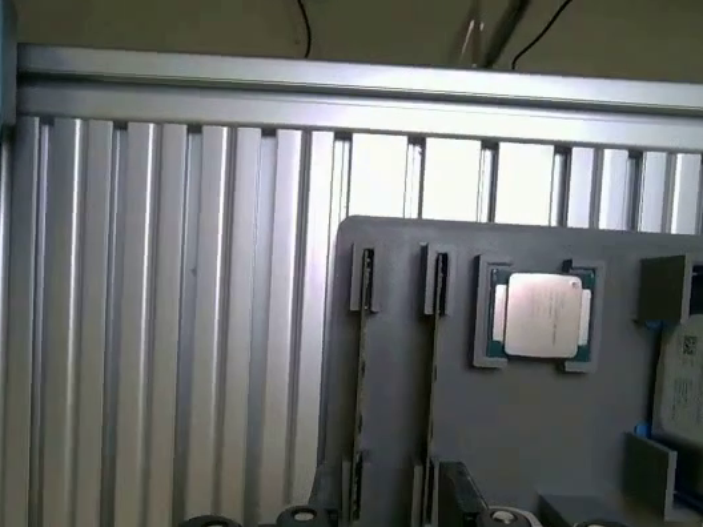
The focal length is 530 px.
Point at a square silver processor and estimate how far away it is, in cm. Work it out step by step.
Position in the image: (542, 312)
Endpoints: (541, 273), (541, 357)
Size in the image = 357 - 273 = 84 px
Physical size ≈ 4.2 cm
Depth = focal length * physical size / size in the image = 530 * 4.2 / 84 = 26.5 cm
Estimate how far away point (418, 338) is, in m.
0.279
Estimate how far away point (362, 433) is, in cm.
28.1
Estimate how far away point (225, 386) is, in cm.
28.8
